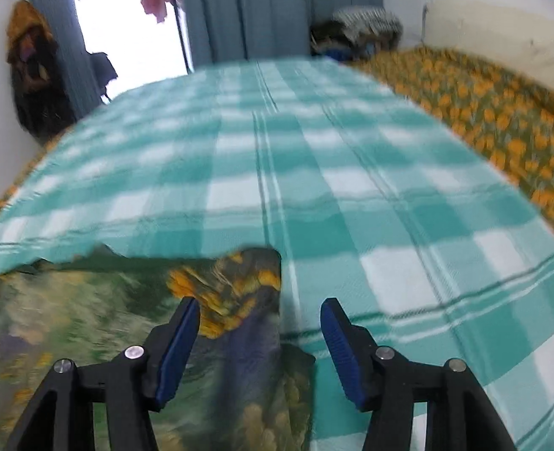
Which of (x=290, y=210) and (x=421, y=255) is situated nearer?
(x=421, y=255)

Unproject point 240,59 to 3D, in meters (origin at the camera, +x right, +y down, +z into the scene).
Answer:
(-0.289, -1.423, 1.901)

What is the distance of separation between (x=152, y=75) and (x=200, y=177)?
2862mm

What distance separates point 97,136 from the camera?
657 mm

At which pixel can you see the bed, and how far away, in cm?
(348, 159), 43.2 cm

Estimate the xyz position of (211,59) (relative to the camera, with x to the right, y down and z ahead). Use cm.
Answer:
(-53.0, -140.9, 184.1)

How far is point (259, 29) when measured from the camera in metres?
1.68

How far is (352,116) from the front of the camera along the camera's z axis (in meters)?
0.59

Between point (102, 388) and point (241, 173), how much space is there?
1.255 feet

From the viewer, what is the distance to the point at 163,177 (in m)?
0.42

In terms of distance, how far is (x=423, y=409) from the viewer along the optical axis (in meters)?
0.15

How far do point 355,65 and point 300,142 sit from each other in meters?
0.98

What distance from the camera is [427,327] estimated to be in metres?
0.20

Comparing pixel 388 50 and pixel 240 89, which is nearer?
pixel 240 89

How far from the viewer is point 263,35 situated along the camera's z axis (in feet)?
5.61

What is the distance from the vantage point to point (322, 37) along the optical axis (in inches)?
67.89

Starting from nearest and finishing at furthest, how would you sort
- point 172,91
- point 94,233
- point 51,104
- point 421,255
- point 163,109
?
point 421,255
point 94,233
point 163,109
point 172,91
point 51,104

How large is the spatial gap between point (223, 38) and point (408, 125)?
1.94 meters

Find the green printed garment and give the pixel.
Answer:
(94, 320)
